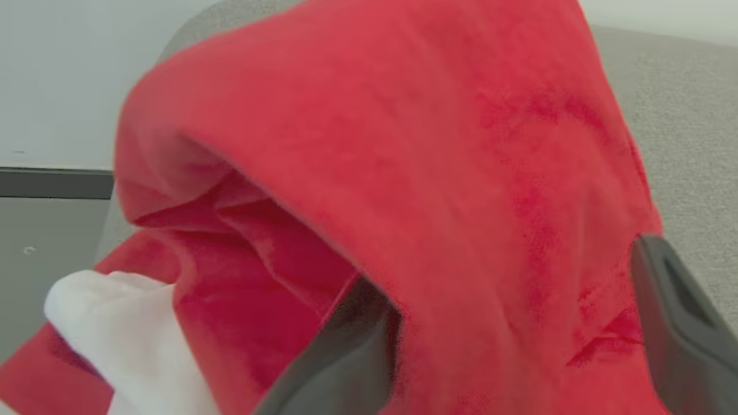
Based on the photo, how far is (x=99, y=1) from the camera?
453mm

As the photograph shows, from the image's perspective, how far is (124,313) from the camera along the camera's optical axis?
128 millimetres

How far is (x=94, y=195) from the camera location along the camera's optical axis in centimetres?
61.4

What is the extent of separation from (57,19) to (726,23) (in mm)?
526

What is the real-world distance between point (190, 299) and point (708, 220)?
27.1 centimetres

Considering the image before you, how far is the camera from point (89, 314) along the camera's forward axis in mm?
127

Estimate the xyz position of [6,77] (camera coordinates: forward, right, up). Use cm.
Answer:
(52.5, -29.7, 10.8)

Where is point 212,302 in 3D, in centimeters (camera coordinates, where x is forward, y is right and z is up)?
(12.8, -3.3, -2.1)

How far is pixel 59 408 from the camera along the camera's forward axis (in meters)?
0.141

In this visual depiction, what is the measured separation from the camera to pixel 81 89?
532mm

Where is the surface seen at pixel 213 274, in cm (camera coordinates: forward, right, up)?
(12.8, -3.3, -1.5)

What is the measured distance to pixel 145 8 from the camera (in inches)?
17.93

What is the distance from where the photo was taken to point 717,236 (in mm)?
270

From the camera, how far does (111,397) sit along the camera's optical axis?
0.462ft
